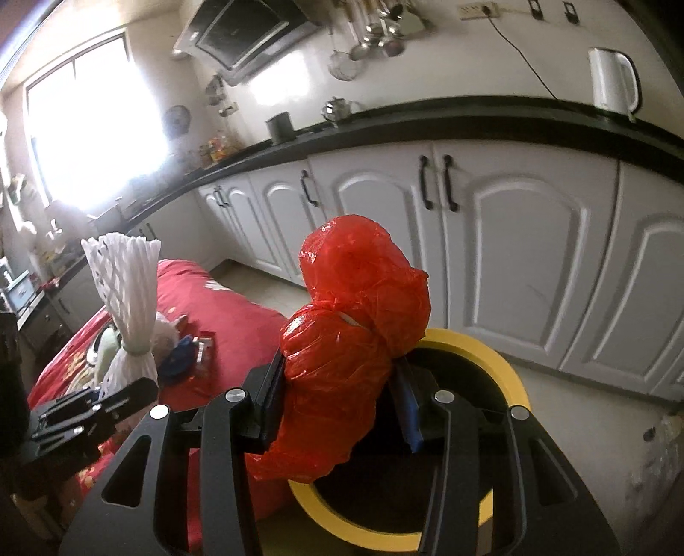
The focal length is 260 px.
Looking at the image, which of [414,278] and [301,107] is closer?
[414,278]

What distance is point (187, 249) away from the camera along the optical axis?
159.9cm

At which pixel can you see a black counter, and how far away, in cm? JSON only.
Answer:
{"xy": [470, 117], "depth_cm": 36.8}

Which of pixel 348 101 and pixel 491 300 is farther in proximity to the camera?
pixel 348 101

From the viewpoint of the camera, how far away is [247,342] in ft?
1.059

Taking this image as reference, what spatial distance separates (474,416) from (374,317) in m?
0.053

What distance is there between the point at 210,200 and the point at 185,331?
1.323 metres

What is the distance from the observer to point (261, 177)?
946 millimetres

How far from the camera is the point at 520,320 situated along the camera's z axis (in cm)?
57.0

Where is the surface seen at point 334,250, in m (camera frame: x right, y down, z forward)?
(-0.003, -0.014, 0.117)

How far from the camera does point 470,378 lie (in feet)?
0.955

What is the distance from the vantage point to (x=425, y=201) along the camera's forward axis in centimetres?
55.9

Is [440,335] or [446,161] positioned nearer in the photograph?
[440,335]

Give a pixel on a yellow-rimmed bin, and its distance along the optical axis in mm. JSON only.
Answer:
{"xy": [509, 372], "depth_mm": 241}

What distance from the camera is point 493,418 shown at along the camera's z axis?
67 millimetres

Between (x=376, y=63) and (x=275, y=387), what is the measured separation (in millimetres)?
1276

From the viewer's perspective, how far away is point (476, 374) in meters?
0.282

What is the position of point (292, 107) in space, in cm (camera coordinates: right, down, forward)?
(-28.9, -103.8, 130.4)

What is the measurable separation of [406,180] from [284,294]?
0.991 metres

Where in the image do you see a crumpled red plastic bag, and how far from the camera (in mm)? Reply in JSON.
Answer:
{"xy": [350, 342], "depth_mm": 95}
